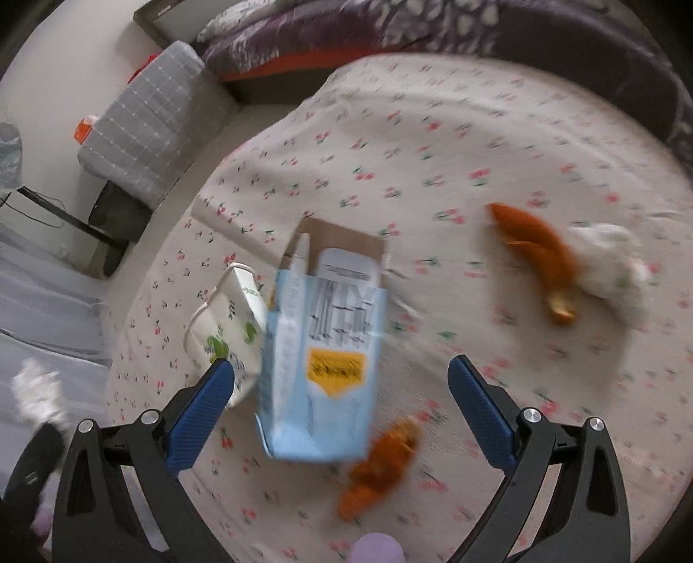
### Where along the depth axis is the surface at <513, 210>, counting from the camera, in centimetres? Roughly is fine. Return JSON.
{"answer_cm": 13}

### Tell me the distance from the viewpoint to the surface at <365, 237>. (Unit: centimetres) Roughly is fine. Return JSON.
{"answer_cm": 14}

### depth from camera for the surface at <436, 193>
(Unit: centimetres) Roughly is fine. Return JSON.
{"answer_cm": 17}

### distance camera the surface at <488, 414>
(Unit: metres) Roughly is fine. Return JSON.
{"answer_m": 0.07}

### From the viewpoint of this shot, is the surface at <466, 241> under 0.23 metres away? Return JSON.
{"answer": true}

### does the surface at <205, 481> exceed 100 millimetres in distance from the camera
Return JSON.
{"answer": true}

